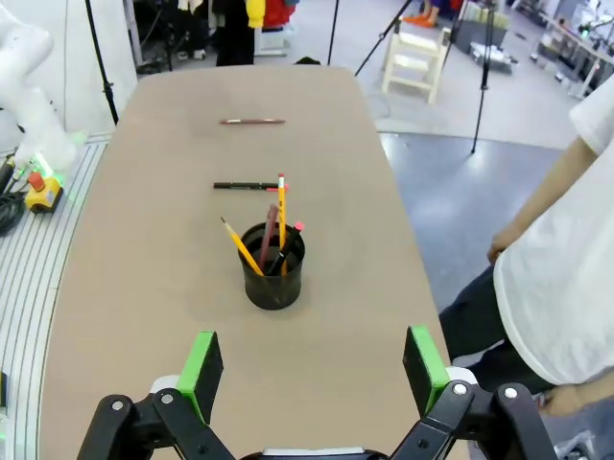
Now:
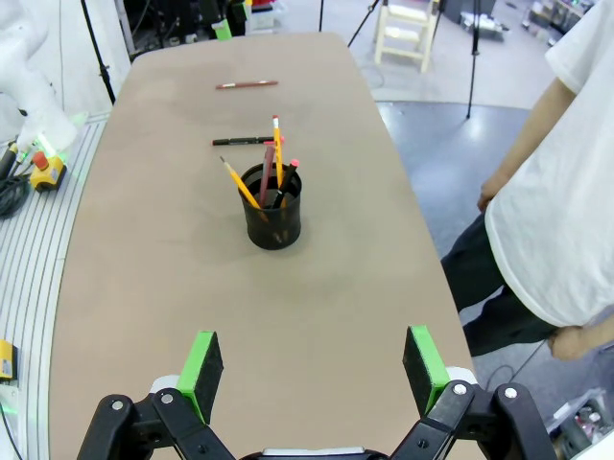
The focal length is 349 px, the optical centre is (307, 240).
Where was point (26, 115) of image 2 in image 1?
[24, 132]
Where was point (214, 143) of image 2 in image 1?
[215, 185]
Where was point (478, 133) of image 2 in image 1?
[482, 169]
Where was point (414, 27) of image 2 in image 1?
[424, 56]
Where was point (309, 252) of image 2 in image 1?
[307, 314]
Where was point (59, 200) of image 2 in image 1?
[54, 224]
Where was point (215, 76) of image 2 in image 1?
[220, 109]
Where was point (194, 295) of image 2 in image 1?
[187, 352]
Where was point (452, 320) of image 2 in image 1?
hidden
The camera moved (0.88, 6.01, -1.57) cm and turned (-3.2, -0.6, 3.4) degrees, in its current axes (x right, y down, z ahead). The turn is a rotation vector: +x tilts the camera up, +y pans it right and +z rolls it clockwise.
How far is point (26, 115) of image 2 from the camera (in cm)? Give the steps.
Same point in image 1: (24, 132)
Lens distortion: too large to triangulate
Estimated depth ≈ 66.8 cm
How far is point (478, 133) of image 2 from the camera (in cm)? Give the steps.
Same point in image 1: (482, 169)
Lens distortion: too large to triangulate
Estimated depth ≈ 215.5 cm
